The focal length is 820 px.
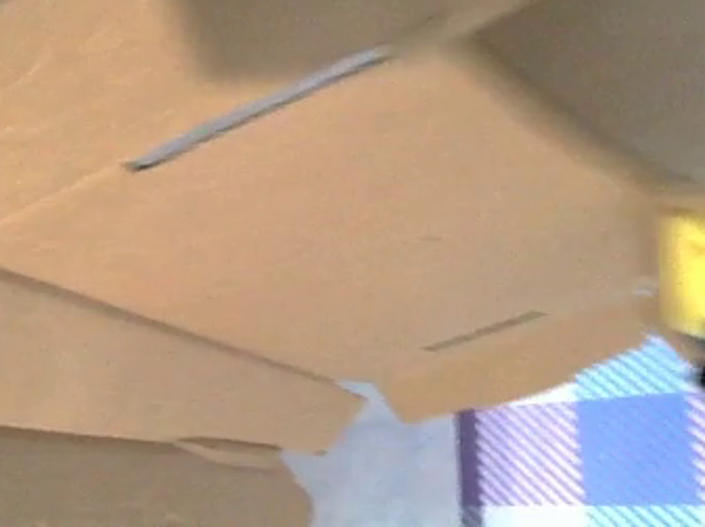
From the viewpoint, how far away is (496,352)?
0.388 m

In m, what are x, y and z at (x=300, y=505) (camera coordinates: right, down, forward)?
(-0.030, 0.136, 0.461)

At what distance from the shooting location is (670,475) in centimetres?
69.1

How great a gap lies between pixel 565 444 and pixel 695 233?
0.513 metres

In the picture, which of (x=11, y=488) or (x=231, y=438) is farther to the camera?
(x=231, y=438)

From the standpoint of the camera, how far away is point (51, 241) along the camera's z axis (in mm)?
196

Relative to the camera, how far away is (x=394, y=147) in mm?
195

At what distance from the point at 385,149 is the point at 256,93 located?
0.144 feet

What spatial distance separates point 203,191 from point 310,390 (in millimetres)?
238

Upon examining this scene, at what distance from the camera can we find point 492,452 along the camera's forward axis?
765mm

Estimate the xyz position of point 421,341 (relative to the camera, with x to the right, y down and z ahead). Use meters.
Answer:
(0.029, 0.034, 0.363)

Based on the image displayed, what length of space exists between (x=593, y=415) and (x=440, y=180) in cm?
57.0

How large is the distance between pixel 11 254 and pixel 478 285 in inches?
6.54

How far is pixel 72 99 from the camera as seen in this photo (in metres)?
0.150

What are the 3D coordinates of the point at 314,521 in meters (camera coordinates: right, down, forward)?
(-0.023, 0.154, 0.489)

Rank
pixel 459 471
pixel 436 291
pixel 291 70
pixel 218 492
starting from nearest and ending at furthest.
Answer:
pixel 291 70
pixel 436 291
pixel 218 492
pixel 459 471

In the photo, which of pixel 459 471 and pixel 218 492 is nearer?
pixel 218 492

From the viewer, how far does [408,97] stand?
17.6 cm

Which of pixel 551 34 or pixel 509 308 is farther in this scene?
pixel 509 308

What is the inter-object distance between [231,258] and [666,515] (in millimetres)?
563

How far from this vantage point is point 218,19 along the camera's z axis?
139mm

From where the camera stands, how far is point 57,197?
178mm

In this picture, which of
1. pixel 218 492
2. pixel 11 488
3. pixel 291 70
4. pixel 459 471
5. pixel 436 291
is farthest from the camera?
pixel 459 471
